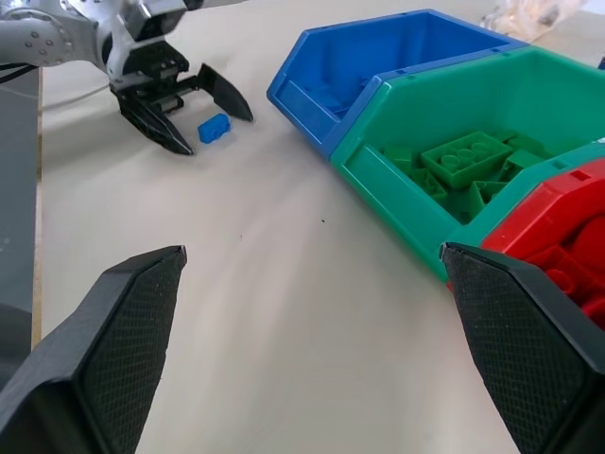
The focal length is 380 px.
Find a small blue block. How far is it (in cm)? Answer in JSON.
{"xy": [211, 130], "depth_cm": 33.3}
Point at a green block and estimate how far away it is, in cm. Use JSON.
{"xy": [507, 90], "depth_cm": 28.3}
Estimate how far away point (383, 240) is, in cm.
24.8
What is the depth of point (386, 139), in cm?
25.7
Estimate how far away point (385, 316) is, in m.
0.208
